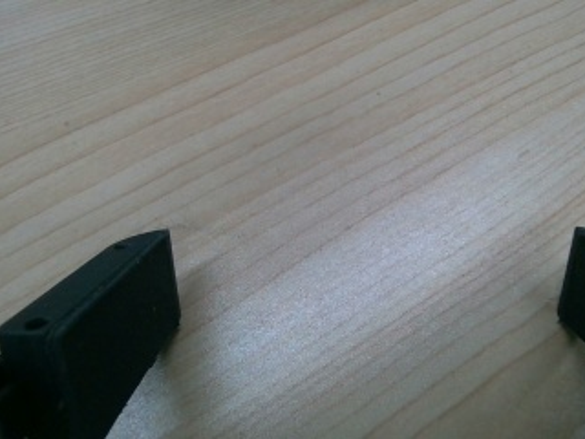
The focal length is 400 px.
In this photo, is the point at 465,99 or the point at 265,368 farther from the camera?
the point at 465,99

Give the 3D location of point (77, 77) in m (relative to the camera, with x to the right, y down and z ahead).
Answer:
(-0.084, -0.056, 0.163)

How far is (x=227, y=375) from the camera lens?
0.355 feet

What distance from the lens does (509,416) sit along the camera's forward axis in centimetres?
9.8

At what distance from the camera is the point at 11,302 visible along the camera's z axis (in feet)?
0.399

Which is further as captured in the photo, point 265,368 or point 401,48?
point 401,48

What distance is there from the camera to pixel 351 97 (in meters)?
0.148

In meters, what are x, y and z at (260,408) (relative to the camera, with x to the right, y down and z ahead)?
(-0.008, 0.049, 0.104)

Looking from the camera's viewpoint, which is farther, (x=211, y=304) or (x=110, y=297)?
(x=211, y=304)

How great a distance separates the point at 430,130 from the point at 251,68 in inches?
2.91

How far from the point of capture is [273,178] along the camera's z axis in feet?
0.442

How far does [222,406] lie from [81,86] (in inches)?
5.16

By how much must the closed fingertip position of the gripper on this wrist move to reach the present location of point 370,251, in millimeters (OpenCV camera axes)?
(5, 2, 8)

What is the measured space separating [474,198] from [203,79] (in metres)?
0.110

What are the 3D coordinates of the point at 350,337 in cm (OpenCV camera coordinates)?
(1.6, 3.3, 11.0)

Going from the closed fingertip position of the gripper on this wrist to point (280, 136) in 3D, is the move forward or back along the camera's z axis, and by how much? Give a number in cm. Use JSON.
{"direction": "forward", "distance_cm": 3.0}

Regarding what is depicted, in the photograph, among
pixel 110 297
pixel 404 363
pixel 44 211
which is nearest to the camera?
pixel 110 297

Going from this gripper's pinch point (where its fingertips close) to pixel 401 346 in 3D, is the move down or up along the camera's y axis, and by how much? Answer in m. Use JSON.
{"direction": "down", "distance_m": 0.028}

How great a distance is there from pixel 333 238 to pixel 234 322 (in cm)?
3.8

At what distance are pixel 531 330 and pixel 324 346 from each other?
59 mm

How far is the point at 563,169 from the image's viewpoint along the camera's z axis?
12.9 cm

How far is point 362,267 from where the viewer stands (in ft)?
0.389

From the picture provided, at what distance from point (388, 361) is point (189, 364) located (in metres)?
0.054

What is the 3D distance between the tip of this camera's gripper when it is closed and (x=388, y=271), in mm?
14

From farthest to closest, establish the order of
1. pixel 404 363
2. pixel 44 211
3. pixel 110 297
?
pixel 44 211 > pixel 404 363 > pixel 110 297

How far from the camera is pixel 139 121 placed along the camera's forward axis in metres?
0.150

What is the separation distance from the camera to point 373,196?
5.07 inches
